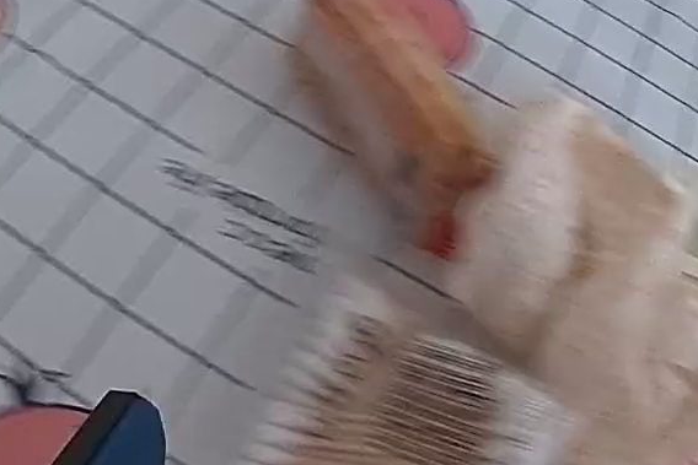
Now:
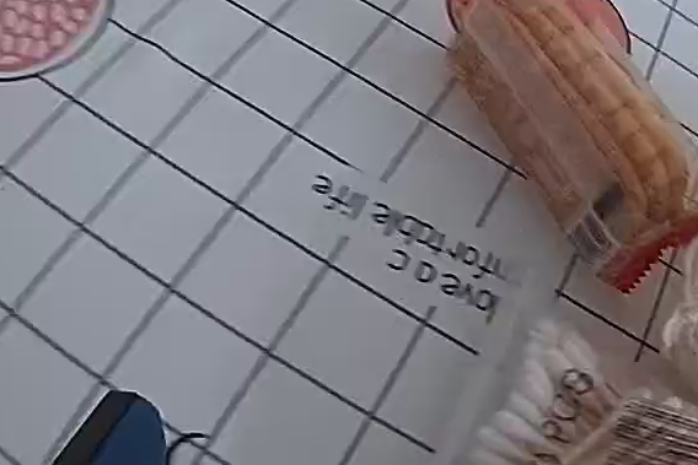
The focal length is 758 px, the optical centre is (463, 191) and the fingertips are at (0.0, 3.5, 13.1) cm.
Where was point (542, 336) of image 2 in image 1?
[345, 289]
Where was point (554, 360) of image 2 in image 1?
[351, 308]
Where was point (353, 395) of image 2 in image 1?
[186, 341]
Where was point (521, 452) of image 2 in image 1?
[317, 386]
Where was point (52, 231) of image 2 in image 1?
out of view
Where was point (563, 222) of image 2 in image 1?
[383, 195]
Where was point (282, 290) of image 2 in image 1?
[134, 255]
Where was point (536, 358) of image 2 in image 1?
[336, 308]
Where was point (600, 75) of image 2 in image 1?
[399, 61]
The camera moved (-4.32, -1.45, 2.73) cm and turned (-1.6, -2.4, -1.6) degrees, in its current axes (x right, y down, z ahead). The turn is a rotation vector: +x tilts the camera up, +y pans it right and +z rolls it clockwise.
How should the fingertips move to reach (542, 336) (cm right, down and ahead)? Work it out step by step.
Match in image 1: (345, 289)
Lens distortion: small
Corrected for the turn = (345, 289) rotated by (1.6, 2.4, 1.6) degrees = (375, 264)
Disparity in x = 375 − 542 = -167 px
Pixels from centre = 375 − 463 = -88 px
Depth = (focal length × move right − pixels from centre × move ahead) / disparity = (758 × (-4.32) − (-88) × 2.73) / (-167) = (-3274.56 − (-240.24)) / (-167) = -3034.32 / (-167) = 18.2 cm
Right of the camera = (x − centre x) × depth / focal length = (542 − 463) × 18.2 / 758 = 1.9 cm
Down from the camera = (y − centre y) × depth / focal length = (336 − 191) × 18.2 / 758 = 3.5 cm
From the fingertips = (right, down, depth) − fingertips = (1.9, 3.5, 18.2) − (0.0, 3.5, 13.1) = (1.9, 0.0, 5.1) cm
Would closing now pinch that exact spot? no
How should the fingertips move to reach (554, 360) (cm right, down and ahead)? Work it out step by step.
Match in image 1: (351, 308)
Lens distortion: small
Corrected for the turn = (351, 308) rotated by (1.6, 2.4, 1.6) degrees = (381, 283)
Disparity in x = 381 − 554 = -173 px
Pixels from centre = 381 − 463 = -82 px
Depth = (focal length × move right − pixels from centre × move ahead) / disparity = (758 × (-4.32) − (-82) × 2.73) / (-173) = (-3274.56 − (-223.86)) / (-173) = -3050.7 / (-173) = 17.6 cm
Right of the camera = (x − centre x) × depth / focal length = (554 − 463) × 17.6 / 758 = 2.1 cm
Down from the camera = (y − centre y) × depth / focal length = (360 − 191) × 17.6 / 758 = 3.9 cm
From the fingertips = (right, down, depth) − fingertips = (2.1, 3.9, 17.6) − (0.0, 3.5, 13.1) = (2.1, 0.4, 4.5) cm
Would closing now pinch that exact spot? no
